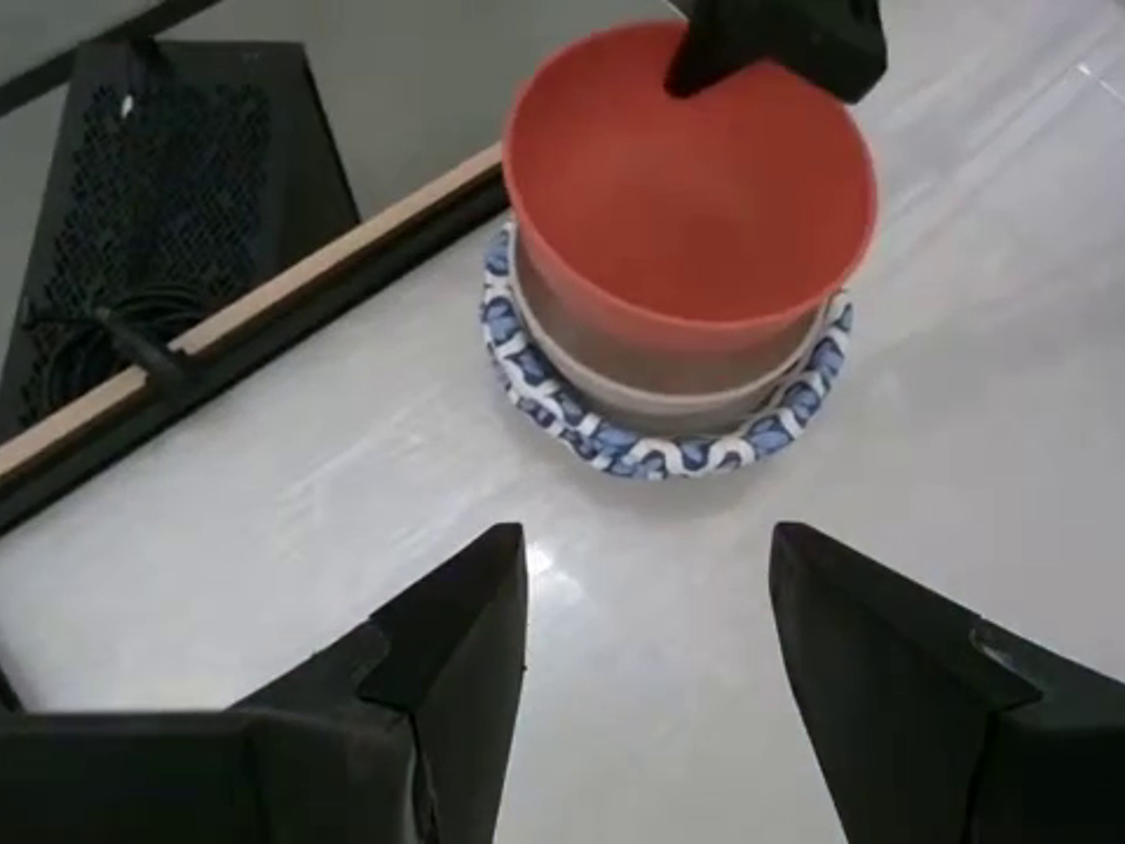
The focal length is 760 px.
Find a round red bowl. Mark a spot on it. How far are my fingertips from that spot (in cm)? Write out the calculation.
Where the fingertips would meet: pixel (649, 564), depth: about 11.0 cm
Round red bowl: pixel (694, 200), depth: about 35.5 cm
Ahead = object depth - fingertip depth = 35.5 - 11.0 = 24.5 cm
Right of the fingertips: about 4.4 cm
Down from the fingertips: about -12.7 cm
Straight-line distance = sqrt(ahead^2 + right^2 + down^2) = sqrt(24.5^2 + 4.4^2 + (-12.7)^2) = 27.9 cm
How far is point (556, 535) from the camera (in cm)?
39.2
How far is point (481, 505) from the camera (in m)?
0.396
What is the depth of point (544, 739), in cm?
35.3
